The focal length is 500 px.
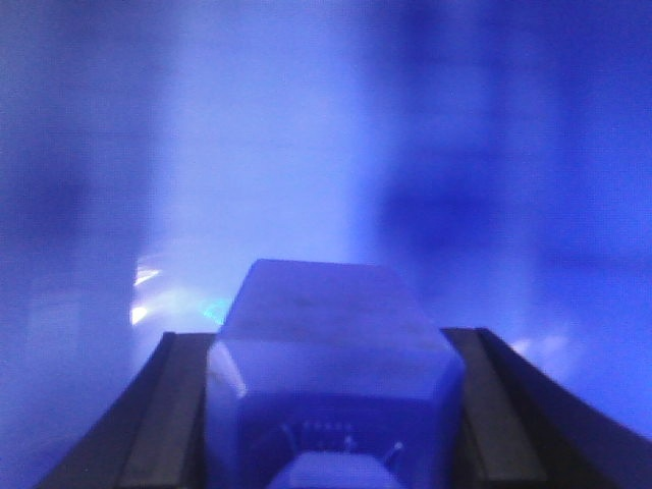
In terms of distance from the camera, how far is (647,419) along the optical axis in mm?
274

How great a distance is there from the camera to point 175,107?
0.30 metres

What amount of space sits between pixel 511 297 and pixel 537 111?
0.371ft

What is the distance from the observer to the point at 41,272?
276 millimetres

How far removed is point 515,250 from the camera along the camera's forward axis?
0.977ft

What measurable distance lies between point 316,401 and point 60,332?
0.25 meters

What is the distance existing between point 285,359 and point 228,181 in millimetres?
226

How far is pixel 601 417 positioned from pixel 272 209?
0.759ft

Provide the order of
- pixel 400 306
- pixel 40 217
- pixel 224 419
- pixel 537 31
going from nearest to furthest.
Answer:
pixel 224 419 → pixel 400 306 → pixel 40 217 → pixel 537 31

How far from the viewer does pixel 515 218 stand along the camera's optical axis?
30.0cm

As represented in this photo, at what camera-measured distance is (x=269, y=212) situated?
0.960 ft

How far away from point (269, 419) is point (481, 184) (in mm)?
254

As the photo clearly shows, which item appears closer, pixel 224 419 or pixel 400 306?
pixel 224 419

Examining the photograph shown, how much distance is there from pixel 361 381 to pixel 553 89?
0.935 ft

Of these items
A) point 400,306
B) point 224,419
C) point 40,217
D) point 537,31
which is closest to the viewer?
point 224,419

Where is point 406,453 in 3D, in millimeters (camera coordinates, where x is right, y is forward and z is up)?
(12, 78, -35)

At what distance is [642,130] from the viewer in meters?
0.29

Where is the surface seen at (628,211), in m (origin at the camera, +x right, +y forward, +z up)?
(0.173, 0.290, 0.010)

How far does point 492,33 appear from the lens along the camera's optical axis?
1.028 ft

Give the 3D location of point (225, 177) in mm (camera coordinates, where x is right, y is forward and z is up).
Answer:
(-58, 293, 29)

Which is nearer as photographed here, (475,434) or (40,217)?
(475,434)

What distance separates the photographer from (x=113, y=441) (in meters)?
0.07

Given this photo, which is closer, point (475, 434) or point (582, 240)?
point (475, 434)
